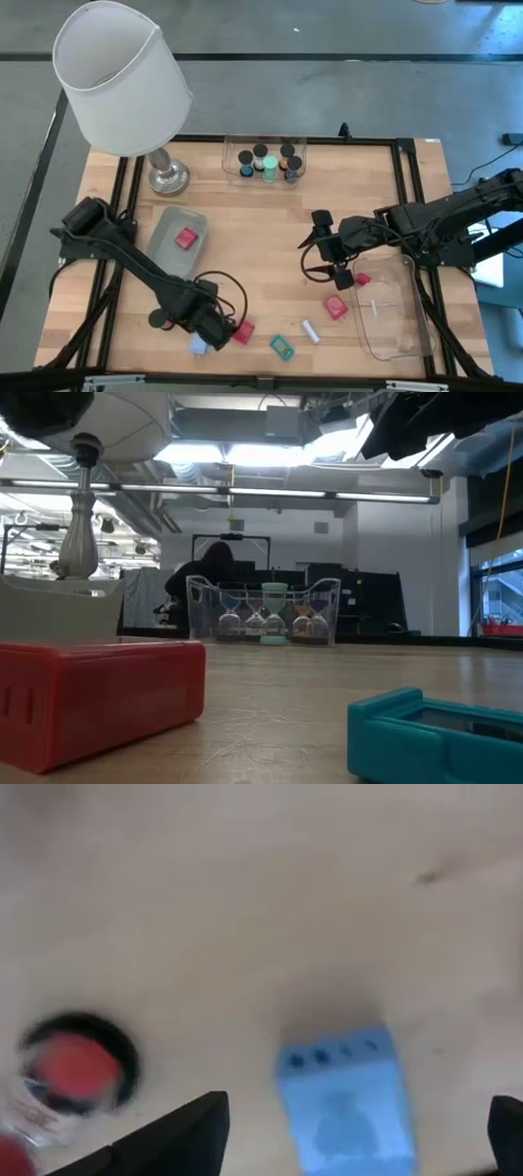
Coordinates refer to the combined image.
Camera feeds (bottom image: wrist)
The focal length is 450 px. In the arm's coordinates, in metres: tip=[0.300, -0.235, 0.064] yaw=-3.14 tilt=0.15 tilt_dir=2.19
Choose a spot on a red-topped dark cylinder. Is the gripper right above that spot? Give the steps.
Red-topped dark cylinder: pixel (79, 1063)
Where the gripper would land: (328, 1004)
Error right in the image ≈ -0.095 m
Error up in the image ≈ -0.018 m
Image right, in the arm's axes = (cos(yaw), sin(yaw)) = (cos(-3.14), sin(-3.14)) = (-1.000, -0.002)
Image up, in the arm's axes = (-sin(yaw), cos(yaw)) = (0.002, -1.000)
Move = error right × image right + error up × image up = -0.095 × (-1.000, -0.002) + (-0.018) × (0.002, -1.000) = (0.095, 0.018) m
Target = tip + move = (0.300, -0.235) + (0.095, 0.018) = (0.395, -0.217) m
Distance to move = √(0.095² + 0.018²) = 0.097 m
Lined up (within 0.02 m)? 0.097 ≥ 0.02, so no
